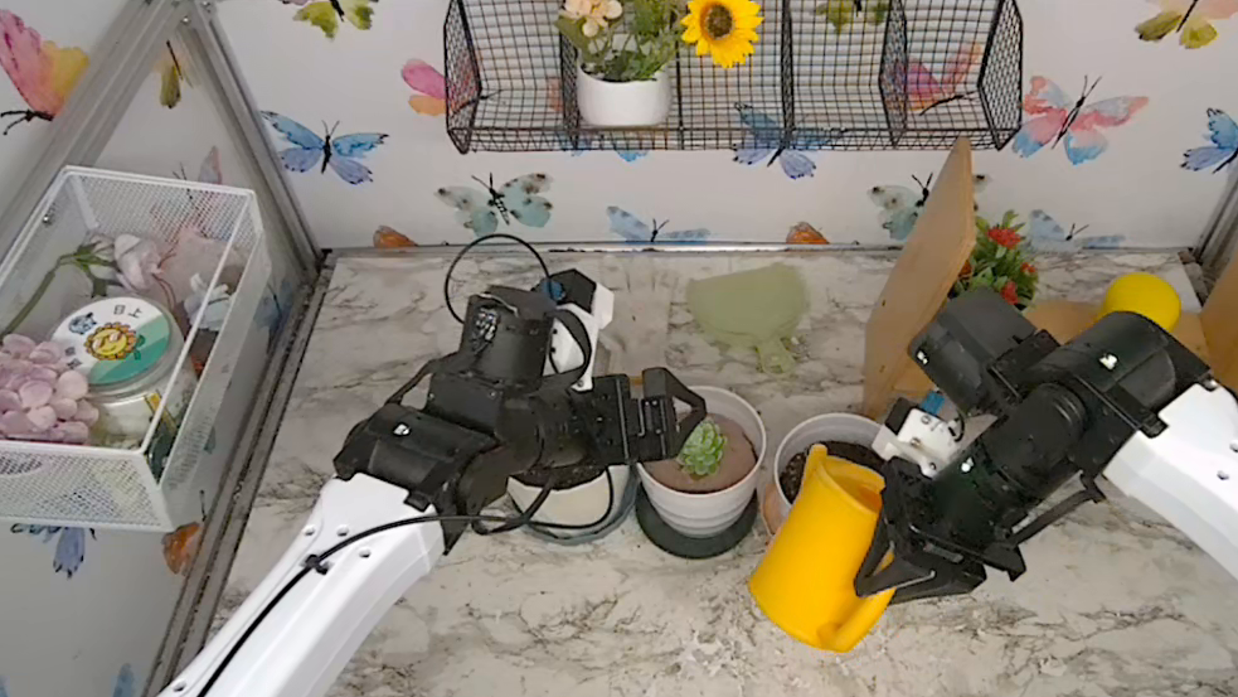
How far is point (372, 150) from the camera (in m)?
1.154
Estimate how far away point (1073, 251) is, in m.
1.245
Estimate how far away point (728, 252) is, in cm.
125.9
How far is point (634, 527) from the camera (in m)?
0.978
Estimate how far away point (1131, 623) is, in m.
0.922
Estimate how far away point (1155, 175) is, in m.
1.181
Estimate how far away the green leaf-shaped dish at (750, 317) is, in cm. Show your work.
Edge pixels: (697, 317), (802, 317)
Physical span ≈ 13.2 cm
Span in pixels = 802 - 697 = 105 px
Focal length ≈ 950 px
Distance = focal length * physical span / span in pixels = 950 * 13.2 / 105 = 119.4 cm
